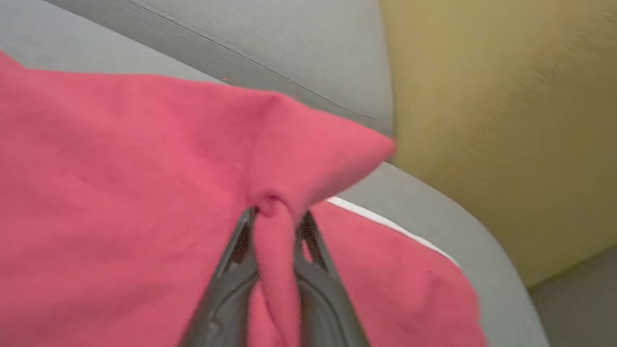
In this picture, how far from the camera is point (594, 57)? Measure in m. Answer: 0.369 m
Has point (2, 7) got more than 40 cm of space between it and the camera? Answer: no
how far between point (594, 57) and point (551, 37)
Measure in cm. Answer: 4.3 cm
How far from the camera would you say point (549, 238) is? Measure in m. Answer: 0.509 m
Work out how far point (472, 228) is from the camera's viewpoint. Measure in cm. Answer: 40.7 cm
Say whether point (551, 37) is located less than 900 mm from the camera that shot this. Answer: yes
